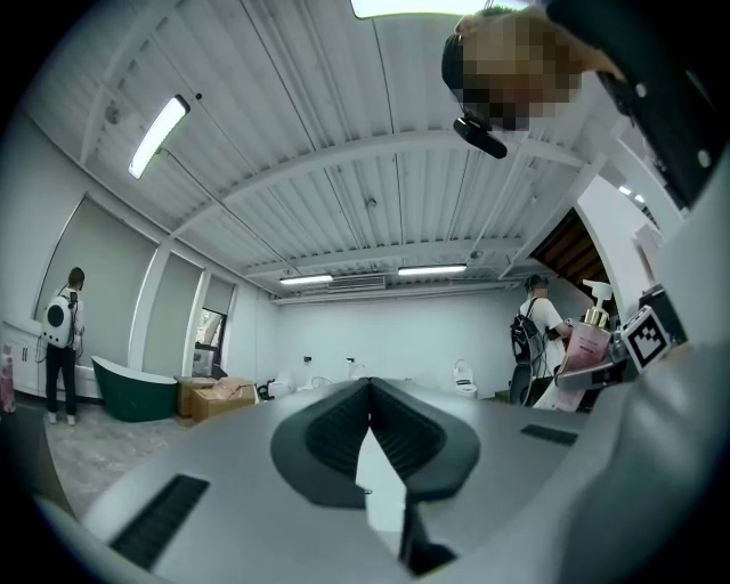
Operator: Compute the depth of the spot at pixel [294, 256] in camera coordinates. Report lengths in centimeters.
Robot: The z-distance from the camera to the spot at pixel [294, 256] is 307.9 centimeters.
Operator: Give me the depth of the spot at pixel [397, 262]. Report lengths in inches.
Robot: The spot at pixel [397, 262] sits 129.9 inches from the camera.
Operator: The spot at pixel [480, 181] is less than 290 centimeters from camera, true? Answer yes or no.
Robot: Yes
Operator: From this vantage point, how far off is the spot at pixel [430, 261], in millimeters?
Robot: From the lens, the spot at pixel [430, 261] is about 3214 millimeters away.
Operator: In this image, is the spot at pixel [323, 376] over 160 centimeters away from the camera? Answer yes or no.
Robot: Yes
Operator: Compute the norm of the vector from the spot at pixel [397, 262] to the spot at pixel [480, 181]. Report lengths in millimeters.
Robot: A straight line from the spot at pixel [397, 262] to the spot at pixel [480, 181] would be 2003 millimeters long.
